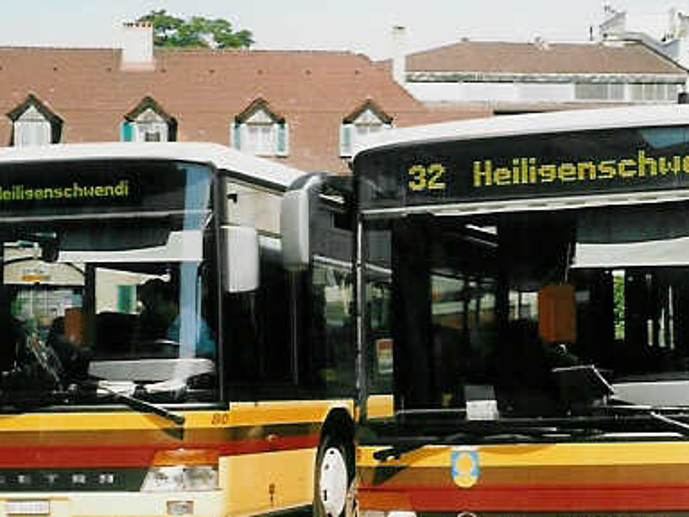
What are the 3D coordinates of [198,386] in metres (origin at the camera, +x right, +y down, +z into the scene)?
(-0.99, 0.87, 12.05)

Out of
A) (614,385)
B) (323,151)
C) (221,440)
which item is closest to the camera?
(614,385)

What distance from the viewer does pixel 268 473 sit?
42.2 ft

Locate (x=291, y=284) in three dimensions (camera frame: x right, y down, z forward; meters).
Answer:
(-0.40, 0.20, 13.59)

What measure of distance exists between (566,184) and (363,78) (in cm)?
6241

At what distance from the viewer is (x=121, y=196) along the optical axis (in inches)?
479

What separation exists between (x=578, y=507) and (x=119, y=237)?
4.24 metres

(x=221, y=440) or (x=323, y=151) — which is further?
(x=323, y=151)

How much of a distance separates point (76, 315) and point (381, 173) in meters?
3.16

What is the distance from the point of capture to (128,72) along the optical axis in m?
69.7

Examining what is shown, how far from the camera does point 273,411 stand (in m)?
13.0

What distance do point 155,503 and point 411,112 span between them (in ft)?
195

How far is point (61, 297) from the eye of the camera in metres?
12.2

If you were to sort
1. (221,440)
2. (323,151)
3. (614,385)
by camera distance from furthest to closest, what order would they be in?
1. (323,151)
2. (221,440)
3. (614,385)

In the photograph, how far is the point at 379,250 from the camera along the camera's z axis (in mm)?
9819

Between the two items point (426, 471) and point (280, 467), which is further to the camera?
point (280, 467)

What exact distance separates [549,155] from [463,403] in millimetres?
1404

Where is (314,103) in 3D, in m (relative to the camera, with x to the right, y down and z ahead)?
(-1.14, -6.03, 70.03)

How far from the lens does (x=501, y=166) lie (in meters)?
9.59

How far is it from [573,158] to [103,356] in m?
4.06

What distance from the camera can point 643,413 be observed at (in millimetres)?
9126

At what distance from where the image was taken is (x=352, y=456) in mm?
14899

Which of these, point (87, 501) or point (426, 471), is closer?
point (426, 471)
